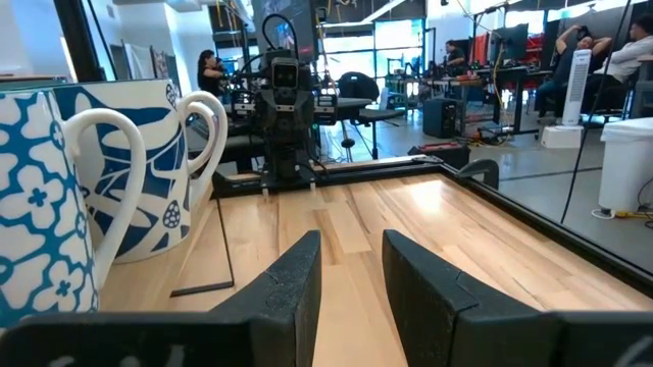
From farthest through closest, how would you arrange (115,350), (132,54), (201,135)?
(132,54)
(201,135)
(115,350)

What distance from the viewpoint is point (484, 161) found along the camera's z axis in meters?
0.71

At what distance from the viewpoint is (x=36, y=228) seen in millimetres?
114

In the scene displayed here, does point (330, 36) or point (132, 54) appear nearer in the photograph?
point (132, 54)

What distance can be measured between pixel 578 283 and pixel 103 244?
0.46 metres

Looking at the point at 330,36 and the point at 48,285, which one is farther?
the point at 330,36

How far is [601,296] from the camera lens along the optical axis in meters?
0.36

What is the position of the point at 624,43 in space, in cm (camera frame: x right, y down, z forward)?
(400.9, -189.8, 438.7)

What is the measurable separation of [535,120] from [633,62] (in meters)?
1.23

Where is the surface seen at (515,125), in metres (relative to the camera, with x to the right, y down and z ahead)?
(2.749, -0.858, 4.724)

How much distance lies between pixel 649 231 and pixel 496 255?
8.319ft

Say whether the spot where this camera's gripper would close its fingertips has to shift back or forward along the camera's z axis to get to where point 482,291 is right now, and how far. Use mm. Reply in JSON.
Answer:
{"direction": "back", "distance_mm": 43}

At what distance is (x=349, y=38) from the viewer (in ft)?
16.97

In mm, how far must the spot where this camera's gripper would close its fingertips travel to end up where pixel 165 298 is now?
131

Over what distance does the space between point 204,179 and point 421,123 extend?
5.71 m

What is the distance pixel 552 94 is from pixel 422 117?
5.970 feet

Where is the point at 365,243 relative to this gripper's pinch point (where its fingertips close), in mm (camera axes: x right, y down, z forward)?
(53, 69, 398)

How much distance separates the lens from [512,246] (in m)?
0.47

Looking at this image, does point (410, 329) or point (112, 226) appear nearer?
point (410, 329)

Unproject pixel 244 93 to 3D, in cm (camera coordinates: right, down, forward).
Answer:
(-13.6, -15.8, 56.7)

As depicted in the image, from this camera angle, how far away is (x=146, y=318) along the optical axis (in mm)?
35

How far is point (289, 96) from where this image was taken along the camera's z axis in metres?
0.58

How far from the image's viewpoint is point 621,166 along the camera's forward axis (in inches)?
91.39

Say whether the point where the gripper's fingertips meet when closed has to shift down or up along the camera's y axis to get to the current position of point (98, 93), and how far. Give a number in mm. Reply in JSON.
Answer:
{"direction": "up", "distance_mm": 66}

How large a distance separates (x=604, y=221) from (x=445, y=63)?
3618 mm

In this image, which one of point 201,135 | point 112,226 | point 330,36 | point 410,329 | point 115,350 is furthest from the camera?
point 330,36

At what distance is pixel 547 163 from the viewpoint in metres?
3.57
